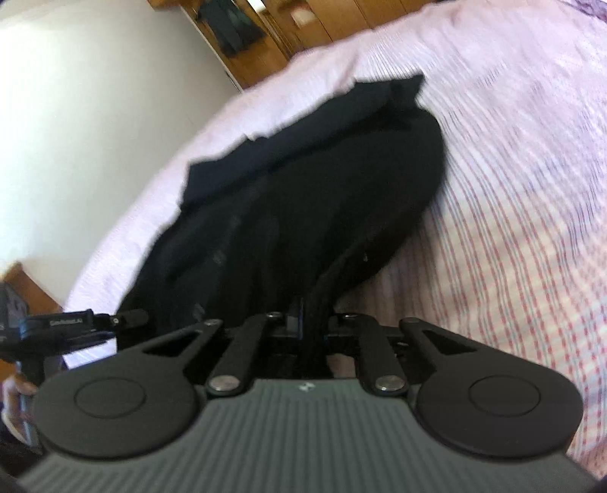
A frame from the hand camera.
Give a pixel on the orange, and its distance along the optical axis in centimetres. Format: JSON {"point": null, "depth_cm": null}
If you measured straight from the point at x=244, y=448 to the point at x=142, y=252 with a ruler, what would you get? Measure in centimetres. Format: JSON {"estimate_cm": 53.2}
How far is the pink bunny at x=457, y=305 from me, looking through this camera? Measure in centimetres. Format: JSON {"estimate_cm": null}
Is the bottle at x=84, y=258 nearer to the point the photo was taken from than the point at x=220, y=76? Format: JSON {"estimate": null}
